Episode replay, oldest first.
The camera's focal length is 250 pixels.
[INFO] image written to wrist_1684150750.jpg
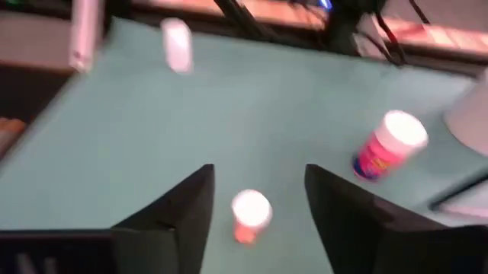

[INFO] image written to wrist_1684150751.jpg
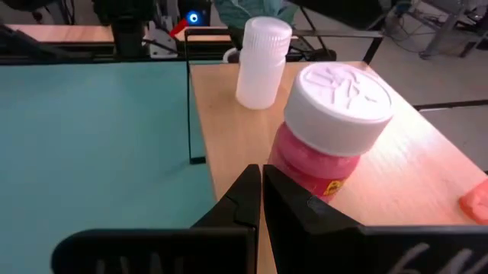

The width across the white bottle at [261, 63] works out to 3.2cm.
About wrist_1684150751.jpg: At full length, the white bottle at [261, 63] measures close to 6.6cm.
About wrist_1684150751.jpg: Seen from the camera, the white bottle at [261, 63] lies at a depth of 16.6cm.
